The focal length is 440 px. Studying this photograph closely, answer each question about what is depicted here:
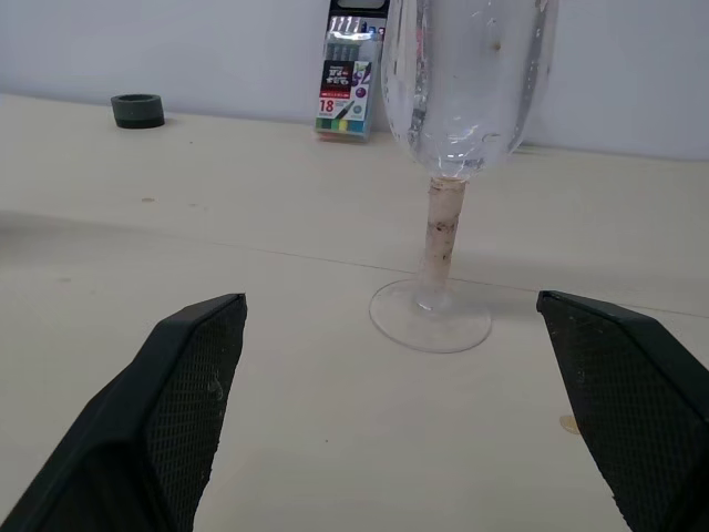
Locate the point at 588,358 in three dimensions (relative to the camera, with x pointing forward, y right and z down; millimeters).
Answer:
(82, 46, 18)

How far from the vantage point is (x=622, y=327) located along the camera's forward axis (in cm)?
7.4

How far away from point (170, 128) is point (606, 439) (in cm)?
65.6

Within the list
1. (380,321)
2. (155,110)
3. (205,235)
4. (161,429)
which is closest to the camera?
(161,429)

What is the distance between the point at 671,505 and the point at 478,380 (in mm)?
147

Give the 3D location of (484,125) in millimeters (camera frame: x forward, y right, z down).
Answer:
(189, 60, -61)

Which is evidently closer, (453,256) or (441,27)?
(441,27)

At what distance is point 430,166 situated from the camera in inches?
7.91

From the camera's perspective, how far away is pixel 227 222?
0.348 meters

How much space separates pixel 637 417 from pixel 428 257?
186mm

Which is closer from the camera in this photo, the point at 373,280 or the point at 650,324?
the point at 650,324

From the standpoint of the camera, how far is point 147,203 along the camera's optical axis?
0.374m

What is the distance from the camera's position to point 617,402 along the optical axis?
74mm

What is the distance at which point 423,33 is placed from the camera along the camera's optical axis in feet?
0.566

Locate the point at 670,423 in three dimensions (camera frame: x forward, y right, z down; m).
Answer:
(0.062, 0.047, 0.023)

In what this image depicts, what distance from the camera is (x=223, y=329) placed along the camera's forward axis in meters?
0.086

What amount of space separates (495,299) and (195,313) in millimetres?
221

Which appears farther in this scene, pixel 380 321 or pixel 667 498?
pixel 380 321

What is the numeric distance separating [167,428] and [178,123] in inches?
25.91

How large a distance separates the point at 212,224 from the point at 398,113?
0.204 m

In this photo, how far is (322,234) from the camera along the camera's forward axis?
0.337 meters

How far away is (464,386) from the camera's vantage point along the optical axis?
7.97 inches

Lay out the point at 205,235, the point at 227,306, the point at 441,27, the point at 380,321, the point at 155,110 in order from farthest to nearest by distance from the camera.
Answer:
the point at 155,110, the point at 205,235, the point at 380,321, the point at 441,27, the point at 227,306
